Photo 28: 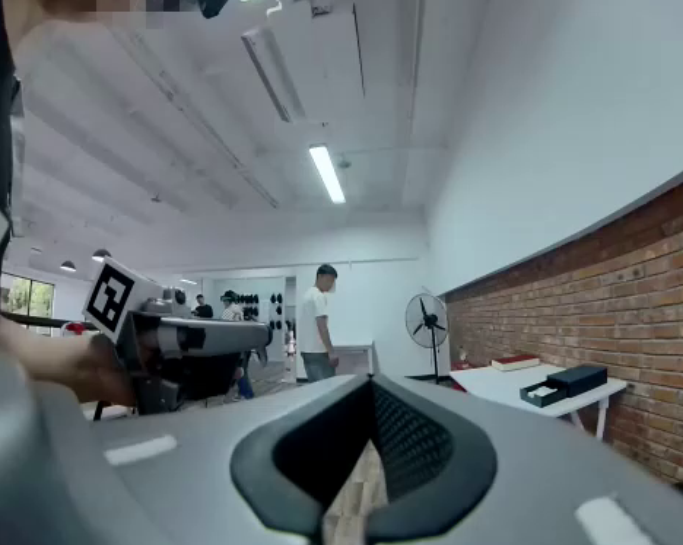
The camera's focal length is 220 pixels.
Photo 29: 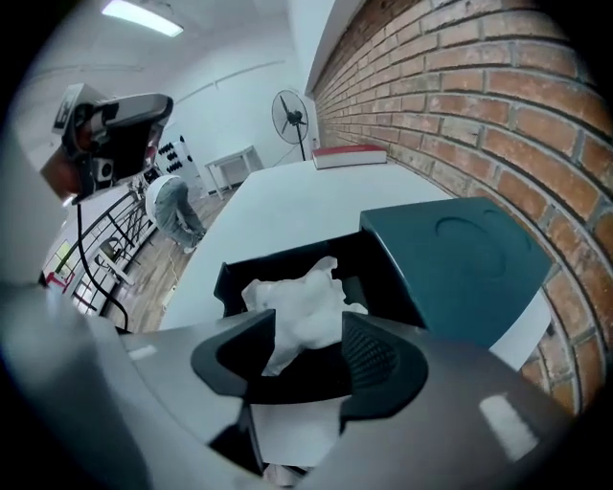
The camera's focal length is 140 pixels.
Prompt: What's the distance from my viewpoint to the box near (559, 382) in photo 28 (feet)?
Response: 2 feet

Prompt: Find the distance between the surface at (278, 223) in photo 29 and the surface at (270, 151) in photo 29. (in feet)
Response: 9 feet

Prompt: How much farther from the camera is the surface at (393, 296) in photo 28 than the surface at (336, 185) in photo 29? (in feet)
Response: 11 feet

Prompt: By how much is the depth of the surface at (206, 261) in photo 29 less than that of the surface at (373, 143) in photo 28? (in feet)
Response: 8 feet

